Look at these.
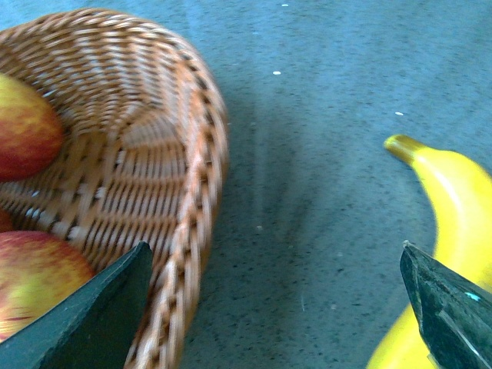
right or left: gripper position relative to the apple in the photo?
right

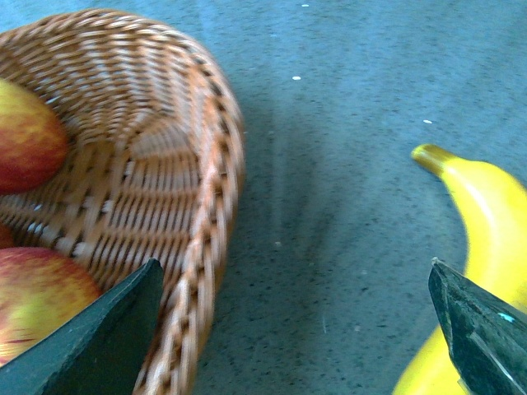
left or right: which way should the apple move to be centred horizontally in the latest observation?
right

